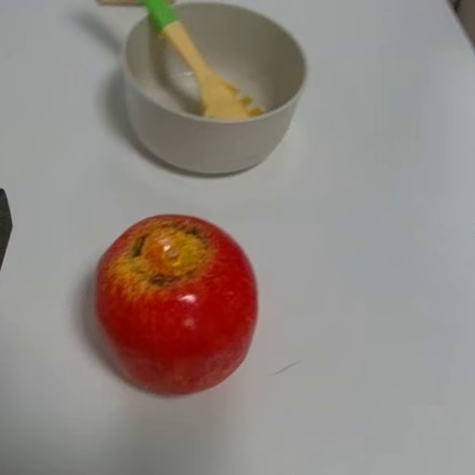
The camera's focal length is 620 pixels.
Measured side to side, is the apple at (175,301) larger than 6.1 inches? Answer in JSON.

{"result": false}

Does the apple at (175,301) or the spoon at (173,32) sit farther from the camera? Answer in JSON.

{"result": "spoon"}

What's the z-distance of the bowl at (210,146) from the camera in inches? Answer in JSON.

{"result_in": 14.2}

